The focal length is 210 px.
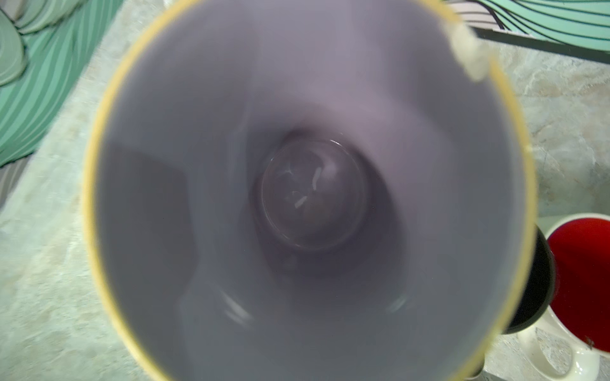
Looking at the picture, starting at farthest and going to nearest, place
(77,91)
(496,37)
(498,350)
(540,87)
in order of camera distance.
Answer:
(77,91), (496,37), (540,87), (498,350)

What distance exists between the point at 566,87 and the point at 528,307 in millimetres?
276

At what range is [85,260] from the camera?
0.265 meters

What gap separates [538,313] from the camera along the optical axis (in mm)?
128

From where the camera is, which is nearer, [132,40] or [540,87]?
[540,87]

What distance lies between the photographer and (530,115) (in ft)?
0.826

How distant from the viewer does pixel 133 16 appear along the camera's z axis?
34.8 cm

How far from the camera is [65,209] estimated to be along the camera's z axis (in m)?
0.284

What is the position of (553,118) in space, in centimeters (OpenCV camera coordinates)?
(27.8, -7.4, 24.8)

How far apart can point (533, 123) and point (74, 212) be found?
1.903 feet

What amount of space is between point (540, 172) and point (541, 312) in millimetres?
179

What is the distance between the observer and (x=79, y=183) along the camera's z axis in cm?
29.0

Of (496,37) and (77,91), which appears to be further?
(77,91)

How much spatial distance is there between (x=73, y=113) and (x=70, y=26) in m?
0.146

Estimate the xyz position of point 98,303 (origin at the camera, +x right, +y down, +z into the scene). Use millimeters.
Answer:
(-255, 128, 253)

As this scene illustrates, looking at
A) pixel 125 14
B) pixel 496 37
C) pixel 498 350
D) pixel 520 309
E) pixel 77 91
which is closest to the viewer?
pixel 520 309

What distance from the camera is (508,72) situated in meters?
0.266

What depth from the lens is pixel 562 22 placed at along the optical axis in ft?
0.871

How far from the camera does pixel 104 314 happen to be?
249 millimetres

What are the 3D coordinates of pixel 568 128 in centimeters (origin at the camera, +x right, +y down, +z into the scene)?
(29.1, -6.3, 24.4)

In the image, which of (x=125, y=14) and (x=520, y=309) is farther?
(x=125, y=14)

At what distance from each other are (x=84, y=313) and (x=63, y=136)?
235mm

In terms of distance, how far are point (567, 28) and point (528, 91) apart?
0.327ft
